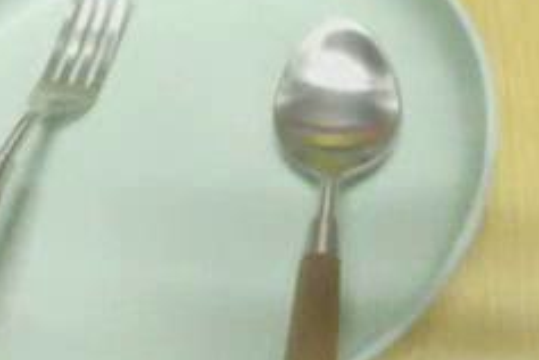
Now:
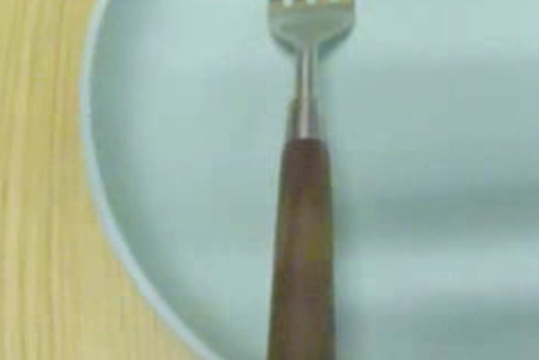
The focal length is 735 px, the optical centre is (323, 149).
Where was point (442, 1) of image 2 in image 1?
[144, 80]
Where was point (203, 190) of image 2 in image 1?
out of view
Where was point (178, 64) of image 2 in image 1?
out of view
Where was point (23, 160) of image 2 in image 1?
out of view
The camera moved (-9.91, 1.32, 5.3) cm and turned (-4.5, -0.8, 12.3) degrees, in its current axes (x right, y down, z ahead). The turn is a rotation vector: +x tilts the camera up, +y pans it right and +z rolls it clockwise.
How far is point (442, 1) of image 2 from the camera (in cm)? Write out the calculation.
In image 1: (144, 80)
Lens distortion: too large to triangulate
Estimated depth ≈ 19.7 cm
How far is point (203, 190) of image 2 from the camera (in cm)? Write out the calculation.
In image 1: out of view, so can't triangulate
Estimated depth ≈ 17.8 cm
